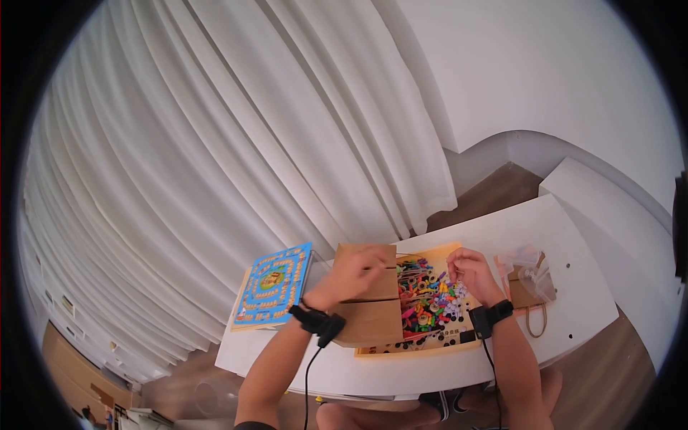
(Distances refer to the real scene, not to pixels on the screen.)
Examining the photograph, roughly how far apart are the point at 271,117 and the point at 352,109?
32.8cm

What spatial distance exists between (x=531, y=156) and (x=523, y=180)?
239 mm

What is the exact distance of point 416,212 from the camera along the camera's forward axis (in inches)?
45.36

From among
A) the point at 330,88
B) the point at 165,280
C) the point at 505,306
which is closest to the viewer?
the point at 505,306

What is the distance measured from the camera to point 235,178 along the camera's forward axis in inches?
33.15

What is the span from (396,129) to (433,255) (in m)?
0.598

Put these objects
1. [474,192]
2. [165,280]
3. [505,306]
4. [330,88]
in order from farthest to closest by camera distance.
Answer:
[474,192], [165,280], [330,88], [505,306]

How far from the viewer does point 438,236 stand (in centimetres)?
63.4

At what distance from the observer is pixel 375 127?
874 millimetres

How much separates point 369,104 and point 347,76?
6.01 inches

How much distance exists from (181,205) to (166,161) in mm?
240

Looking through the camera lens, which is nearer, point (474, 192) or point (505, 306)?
point (505, 306)

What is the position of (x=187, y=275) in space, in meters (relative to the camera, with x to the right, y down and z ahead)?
(-1.004, 0.294, 1.037)

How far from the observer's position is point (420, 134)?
928 millimetres

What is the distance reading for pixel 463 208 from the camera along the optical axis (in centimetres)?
172.0

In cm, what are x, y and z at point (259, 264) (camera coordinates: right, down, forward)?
(-35.5, 14.3, 77.5)

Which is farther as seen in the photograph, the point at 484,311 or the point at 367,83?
the point at 367,83

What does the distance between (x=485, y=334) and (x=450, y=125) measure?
1.099 meters

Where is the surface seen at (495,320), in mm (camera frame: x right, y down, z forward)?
(283, 187, 343)

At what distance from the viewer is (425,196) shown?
1.107m

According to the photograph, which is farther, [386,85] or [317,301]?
[386,85]

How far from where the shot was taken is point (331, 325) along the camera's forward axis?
0.369 metres

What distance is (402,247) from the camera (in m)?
0.662
